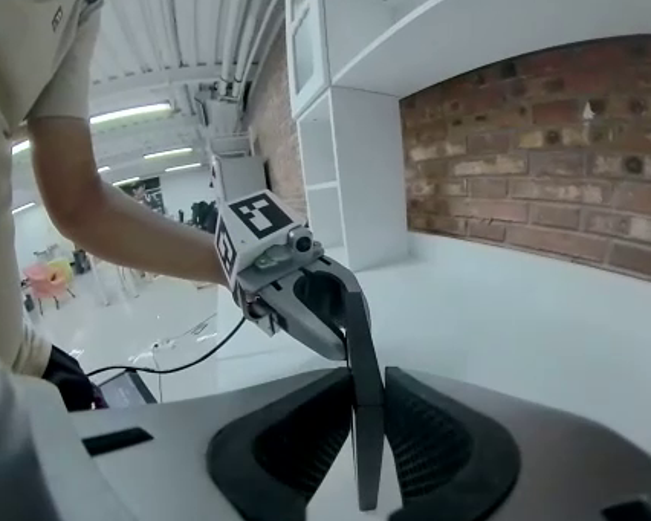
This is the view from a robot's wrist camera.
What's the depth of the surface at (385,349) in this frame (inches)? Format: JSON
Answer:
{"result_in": 13.4}
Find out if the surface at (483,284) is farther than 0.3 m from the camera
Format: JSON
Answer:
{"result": true}
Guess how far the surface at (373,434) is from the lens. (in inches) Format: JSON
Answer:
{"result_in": 3.9}
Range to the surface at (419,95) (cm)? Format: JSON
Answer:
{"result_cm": 60.0}
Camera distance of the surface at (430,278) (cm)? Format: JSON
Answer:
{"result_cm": 53.0}
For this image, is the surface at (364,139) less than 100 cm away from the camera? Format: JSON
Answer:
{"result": true}
